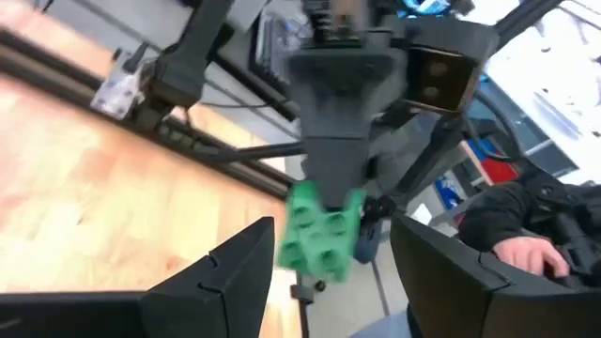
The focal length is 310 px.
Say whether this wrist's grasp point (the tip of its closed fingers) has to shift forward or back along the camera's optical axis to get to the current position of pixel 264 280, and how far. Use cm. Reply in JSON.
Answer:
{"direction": "back", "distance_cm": 2.0}

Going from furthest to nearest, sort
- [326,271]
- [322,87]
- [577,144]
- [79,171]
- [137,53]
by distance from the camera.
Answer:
1. [577,144]
2. [137,53]
3. [79,171]
4. [322,87]
5. [326,271]

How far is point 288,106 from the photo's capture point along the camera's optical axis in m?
0.896

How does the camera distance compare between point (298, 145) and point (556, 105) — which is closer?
point (298, 145)

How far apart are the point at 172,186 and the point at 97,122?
0.512ft

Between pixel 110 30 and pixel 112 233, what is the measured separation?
75.72 inches

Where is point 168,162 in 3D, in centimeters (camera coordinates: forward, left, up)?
(55.1, 24.4, 1.7)

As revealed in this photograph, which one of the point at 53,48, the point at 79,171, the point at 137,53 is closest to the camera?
the point at 79,171

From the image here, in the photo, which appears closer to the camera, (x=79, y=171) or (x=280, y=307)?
(x=79, y=171)

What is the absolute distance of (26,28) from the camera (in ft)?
1.619

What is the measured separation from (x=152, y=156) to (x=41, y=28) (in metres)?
0.284

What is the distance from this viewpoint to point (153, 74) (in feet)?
1.533

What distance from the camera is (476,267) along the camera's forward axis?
6.6cm

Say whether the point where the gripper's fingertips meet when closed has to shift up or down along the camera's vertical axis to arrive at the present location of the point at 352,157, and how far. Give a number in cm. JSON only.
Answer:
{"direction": "up", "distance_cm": 2.6}

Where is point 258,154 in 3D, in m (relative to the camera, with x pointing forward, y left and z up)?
(0.609, 0.088, 0.035)

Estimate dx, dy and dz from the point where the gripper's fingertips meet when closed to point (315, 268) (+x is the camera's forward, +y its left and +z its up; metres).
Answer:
(0.020, 0.005, -0.022)

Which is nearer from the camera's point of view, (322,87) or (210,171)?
(322,87)

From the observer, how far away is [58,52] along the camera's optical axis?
51.0cm

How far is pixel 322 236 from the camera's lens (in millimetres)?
134

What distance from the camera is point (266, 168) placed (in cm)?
72.0

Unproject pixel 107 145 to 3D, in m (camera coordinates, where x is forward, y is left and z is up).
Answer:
(0.483, 0.313, 0.042)

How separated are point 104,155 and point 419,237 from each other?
517 mm

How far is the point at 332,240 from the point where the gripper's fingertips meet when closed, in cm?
2.6

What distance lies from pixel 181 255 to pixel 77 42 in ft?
1.440

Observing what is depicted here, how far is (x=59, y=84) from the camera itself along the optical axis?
46.6 centimetres

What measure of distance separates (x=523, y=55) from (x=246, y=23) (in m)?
4.286

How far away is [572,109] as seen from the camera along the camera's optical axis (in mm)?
3565
